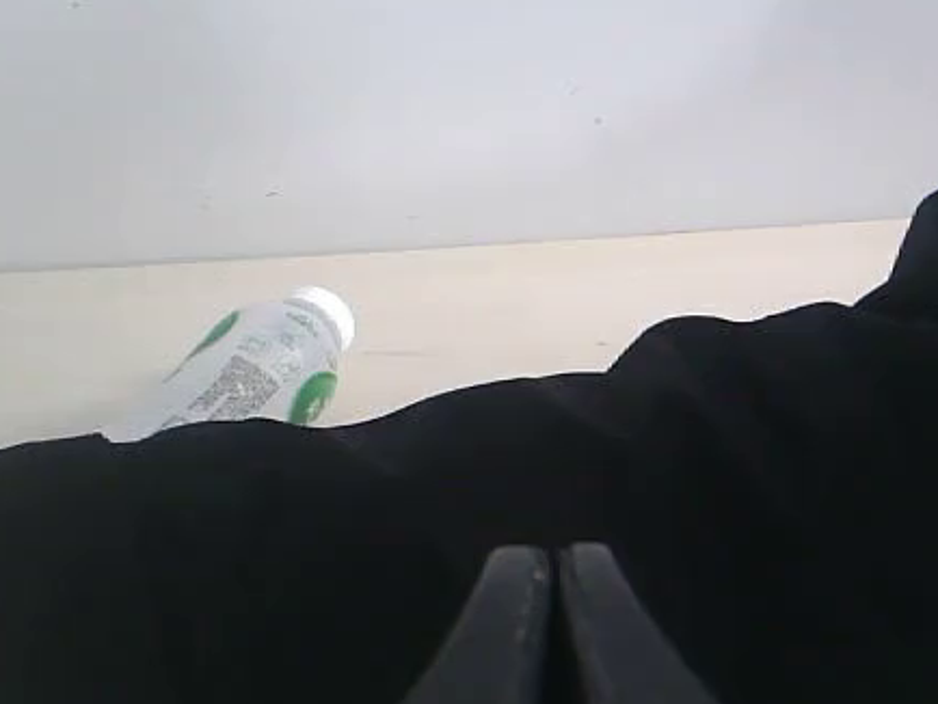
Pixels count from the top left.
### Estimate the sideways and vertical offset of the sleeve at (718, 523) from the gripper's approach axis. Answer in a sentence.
Shift 0.045 m right and 0.066 m down.

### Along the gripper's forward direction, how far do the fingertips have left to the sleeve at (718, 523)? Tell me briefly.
0.133 m along the approach axis.

